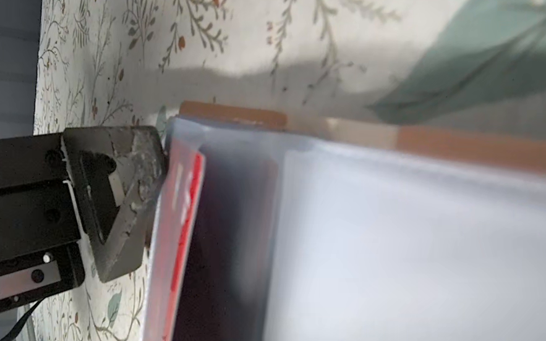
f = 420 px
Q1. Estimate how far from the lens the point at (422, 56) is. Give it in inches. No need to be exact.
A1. Roughly 3 inches from the viewpoint.

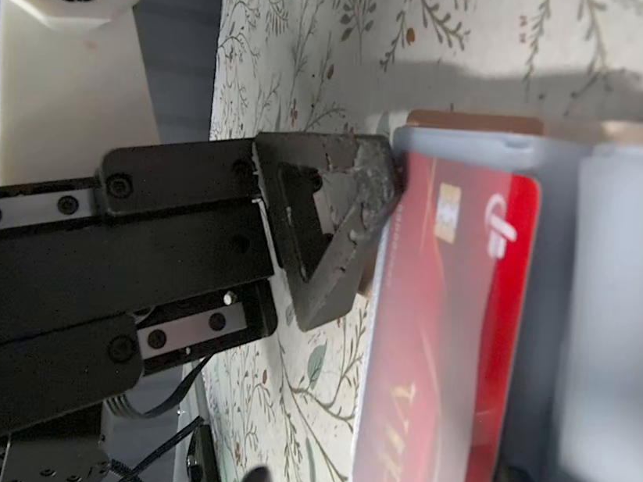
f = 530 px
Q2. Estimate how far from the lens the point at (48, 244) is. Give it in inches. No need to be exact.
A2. Roughly 7 inches from the viewpoint.

